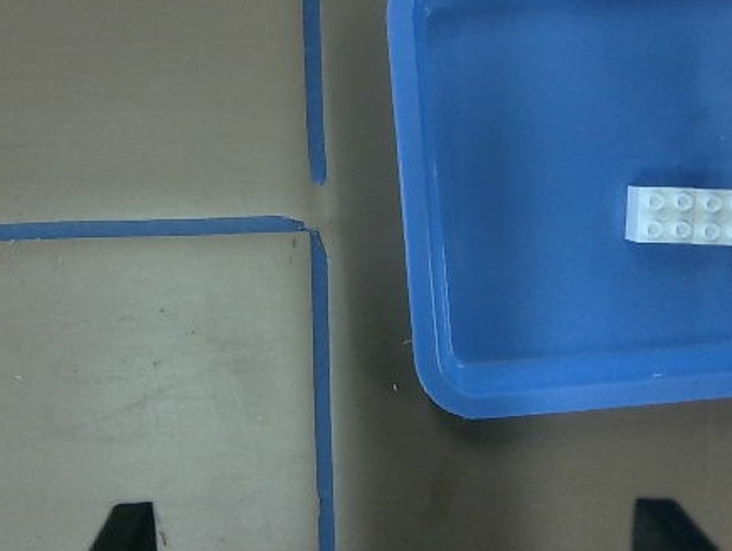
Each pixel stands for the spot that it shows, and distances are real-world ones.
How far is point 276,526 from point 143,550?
37.9cm

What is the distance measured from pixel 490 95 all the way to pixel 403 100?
63 millimetres

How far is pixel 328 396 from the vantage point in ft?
1.600

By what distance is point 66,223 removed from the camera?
0.467 meters

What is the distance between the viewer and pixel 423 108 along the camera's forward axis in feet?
1.499

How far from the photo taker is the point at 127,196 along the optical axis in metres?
0.466

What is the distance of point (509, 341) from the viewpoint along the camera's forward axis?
1.586 ft

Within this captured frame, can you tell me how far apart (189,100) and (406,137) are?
0.440 ft

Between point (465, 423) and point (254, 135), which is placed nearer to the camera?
point (254, 135)

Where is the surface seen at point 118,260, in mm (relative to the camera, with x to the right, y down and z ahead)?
(-151, -9, 472)

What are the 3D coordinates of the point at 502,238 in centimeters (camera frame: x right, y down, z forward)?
(8.2, -2.3, 47.3)

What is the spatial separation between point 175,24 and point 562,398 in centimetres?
31.5

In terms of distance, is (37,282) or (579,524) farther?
(579,524)

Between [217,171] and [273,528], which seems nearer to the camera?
[217,171]

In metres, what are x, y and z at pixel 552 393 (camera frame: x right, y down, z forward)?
(0.107, 0.067, 0.457)

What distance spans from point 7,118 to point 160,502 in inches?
10.05

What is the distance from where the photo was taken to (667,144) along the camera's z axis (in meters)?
0.467

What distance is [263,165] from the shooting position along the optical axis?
0.465 metres

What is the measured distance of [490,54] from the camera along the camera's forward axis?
1.494 ft

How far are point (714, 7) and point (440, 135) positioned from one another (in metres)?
0.177

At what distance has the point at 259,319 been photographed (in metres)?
0.479
